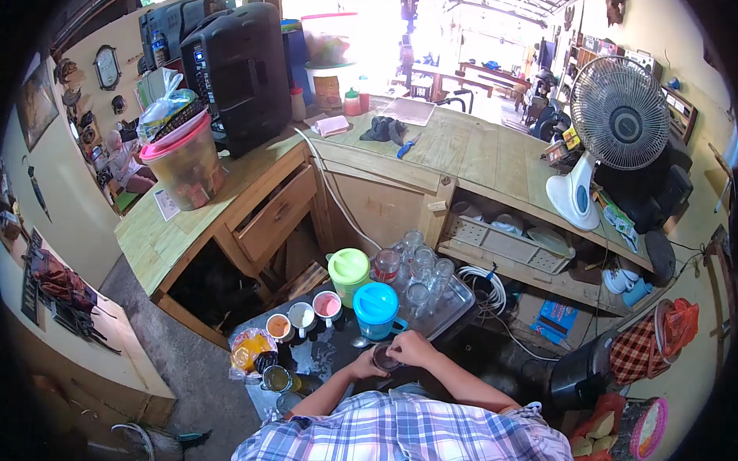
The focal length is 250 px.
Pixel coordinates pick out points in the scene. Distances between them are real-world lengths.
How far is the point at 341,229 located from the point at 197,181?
2.448ft

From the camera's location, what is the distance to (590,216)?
586mm

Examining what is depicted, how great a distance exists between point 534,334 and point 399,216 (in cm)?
116.8

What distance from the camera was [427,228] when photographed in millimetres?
953

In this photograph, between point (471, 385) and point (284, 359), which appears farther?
point (284, 359)

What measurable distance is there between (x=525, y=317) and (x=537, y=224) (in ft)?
2.140

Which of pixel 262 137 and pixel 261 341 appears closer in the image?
pixel 261 341

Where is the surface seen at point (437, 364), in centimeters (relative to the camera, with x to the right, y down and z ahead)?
(14.4, 28.7, 45.4)

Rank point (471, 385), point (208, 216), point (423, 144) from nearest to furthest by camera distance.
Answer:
1. point (471, 385)
2. point (208, 216)
3. point (423, 144)

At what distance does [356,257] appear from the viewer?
64.7 cm

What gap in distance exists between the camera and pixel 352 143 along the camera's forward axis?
849 mm

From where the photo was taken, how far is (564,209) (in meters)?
0.627

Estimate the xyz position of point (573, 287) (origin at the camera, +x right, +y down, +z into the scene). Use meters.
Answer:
(0.927, 0.272, 0.809)

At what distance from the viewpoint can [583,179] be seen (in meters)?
0.604

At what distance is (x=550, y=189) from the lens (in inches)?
27.36

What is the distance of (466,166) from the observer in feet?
2.499

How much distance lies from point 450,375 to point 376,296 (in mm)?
258

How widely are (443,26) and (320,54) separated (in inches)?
383.67

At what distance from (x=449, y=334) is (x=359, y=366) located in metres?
0.302

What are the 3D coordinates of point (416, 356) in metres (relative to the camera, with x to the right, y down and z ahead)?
(0.102, 0.273, 0.477)

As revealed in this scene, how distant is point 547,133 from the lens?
8.873 ft

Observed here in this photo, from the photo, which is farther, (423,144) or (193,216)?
(423,144)

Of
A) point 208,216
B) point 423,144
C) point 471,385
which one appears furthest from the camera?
point 423,144
